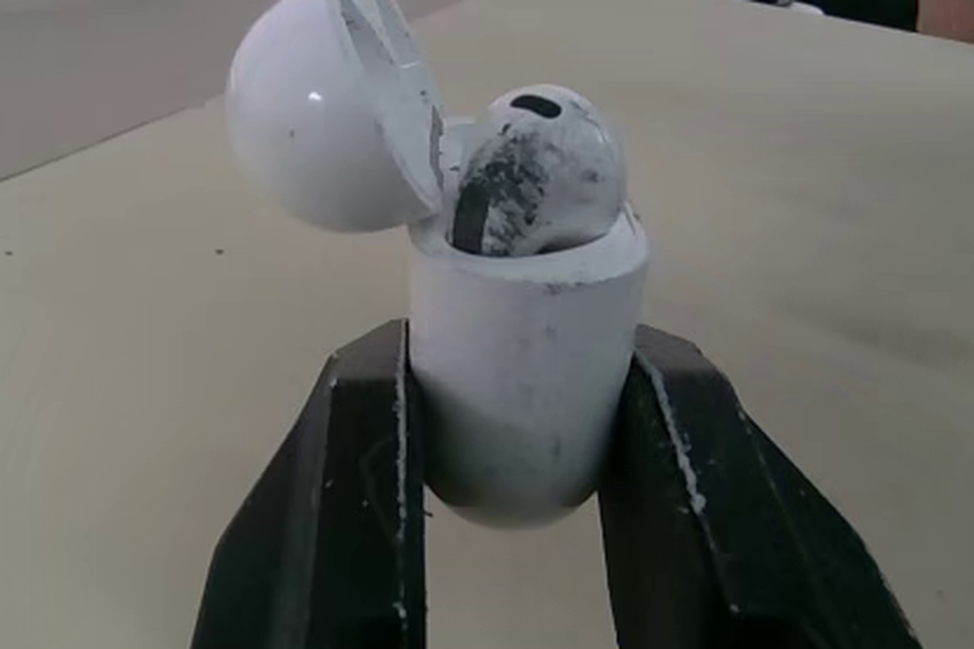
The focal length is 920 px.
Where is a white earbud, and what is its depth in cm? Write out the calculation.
Location: (547, 180)
Opposite edges: (537, 87), (537, 253)
Span in the image = 253 - 87 = 166 px
Actual span ≈ 1.4 cm
Distance = focal length * actual span / span in the image = 920 * 1.4 / 166 = 7.8 cm
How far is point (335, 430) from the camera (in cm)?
7.1
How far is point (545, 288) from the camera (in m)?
0.070
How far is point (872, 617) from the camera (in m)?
0.061
